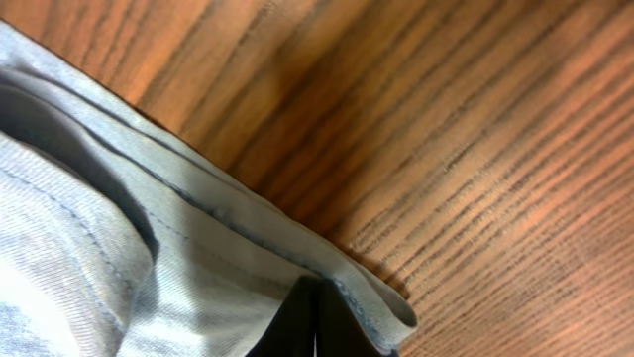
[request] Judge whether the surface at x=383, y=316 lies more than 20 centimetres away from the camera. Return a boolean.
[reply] False
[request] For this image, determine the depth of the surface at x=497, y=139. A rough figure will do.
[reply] 8 centimetres
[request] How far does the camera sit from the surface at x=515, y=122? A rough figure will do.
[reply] 8 centimetres
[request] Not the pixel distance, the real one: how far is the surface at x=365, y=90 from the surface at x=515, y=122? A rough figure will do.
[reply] 4 centimetres
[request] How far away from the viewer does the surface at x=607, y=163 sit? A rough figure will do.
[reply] 8 centimetres
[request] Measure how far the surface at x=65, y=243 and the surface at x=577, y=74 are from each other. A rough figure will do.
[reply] 14 centimetres
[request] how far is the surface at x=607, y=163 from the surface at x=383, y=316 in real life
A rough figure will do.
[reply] 7 centimetres
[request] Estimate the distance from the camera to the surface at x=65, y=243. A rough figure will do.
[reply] 10 centimetres
